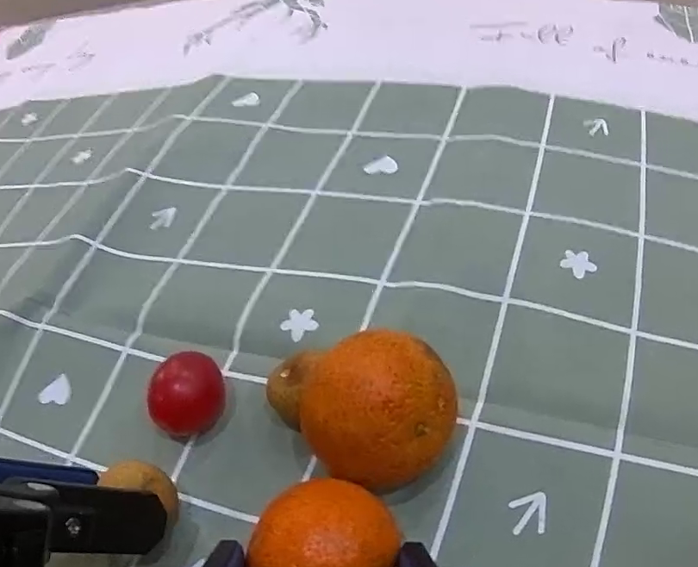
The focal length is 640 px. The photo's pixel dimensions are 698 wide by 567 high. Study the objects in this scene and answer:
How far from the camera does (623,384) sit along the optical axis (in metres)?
0.198

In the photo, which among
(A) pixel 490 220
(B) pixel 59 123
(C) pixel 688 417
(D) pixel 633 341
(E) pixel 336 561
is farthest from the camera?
(B) pixel 59 123

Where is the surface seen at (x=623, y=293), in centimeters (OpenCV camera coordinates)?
(10.0, 0.1, 22.3)

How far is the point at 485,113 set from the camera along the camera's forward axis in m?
0.310

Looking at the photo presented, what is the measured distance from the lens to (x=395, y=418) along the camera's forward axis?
6.62 inches

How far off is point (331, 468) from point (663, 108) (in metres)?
0.251

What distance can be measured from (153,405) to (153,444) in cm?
1.9

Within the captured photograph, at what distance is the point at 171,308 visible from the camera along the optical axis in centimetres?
25.8

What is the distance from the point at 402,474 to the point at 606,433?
68 mm

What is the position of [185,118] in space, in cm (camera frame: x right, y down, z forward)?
(-9.2, -9.7, 35.5)

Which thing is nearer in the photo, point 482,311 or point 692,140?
point 482,311

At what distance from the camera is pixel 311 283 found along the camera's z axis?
0.251m

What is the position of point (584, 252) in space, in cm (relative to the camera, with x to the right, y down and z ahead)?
(9.0, -1.4, 23.7)

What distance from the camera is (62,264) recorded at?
0.931 ft

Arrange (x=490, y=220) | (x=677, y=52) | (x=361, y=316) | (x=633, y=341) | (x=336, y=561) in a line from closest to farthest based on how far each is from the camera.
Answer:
(x=336, y=561) < (x=633, y=341) < (x=361, y=316) < (x=490, y=220) < (x=677, y=52)

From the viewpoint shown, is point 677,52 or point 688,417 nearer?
point 688,417

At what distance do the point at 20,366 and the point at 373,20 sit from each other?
30.3cm

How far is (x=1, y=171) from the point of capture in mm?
380

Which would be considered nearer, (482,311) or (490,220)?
(482,311)

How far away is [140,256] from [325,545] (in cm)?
19.3

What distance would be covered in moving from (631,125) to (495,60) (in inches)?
3.59

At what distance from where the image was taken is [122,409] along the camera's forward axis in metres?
0.231

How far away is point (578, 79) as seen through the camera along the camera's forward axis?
0.321 metres
